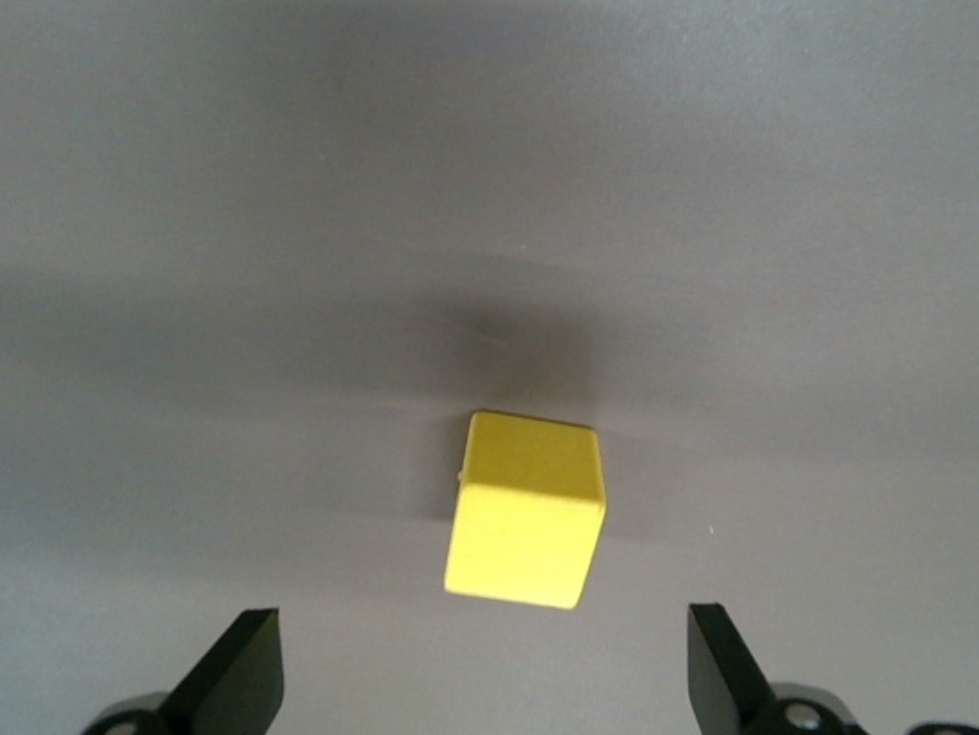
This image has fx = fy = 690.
With the gripper opened to 2.5 centimetres, will the yellow block fit between the fingers? True or false? False.
